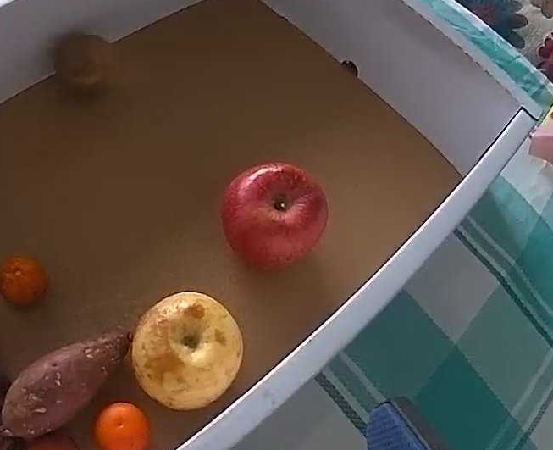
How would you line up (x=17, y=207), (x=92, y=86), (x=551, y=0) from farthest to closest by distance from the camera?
(x=551, y=0), (x=92, y=86), (x=17, y=207)

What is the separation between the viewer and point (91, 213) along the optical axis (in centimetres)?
34.5

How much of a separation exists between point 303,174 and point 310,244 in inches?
1.76

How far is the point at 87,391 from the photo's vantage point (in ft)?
0.878

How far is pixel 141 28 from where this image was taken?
437 millimetres

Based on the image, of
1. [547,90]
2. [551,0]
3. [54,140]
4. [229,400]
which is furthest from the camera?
[551,0]

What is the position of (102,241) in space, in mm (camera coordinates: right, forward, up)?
(-117, 339, -11)

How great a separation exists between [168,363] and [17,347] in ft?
0.350

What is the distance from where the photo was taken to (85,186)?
0.353 meters

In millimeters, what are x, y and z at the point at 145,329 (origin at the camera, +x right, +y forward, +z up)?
(-71, 276, -57)

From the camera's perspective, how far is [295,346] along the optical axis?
33.8cm

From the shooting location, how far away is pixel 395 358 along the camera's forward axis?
0.358 m

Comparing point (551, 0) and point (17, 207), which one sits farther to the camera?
point (551, 0)

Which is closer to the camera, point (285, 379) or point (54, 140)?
point (285, 379)

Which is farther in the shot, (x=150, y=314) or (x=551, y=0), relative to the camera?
(x=551, y=0)

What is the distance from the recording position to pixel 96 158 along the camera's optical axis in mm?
366

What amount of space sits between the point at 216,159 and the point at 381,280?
0.177 metres

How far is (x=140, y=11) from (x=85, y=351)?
0.296m

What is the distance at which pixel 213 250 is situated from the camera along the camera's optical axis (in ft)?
1.164

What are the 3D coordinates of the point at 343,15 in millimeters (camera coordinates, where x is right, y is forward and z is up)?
(67, 439, 184)

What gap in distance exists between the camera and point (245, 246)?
1.075 feet

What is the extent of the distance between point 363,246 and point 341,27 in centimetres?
20.1
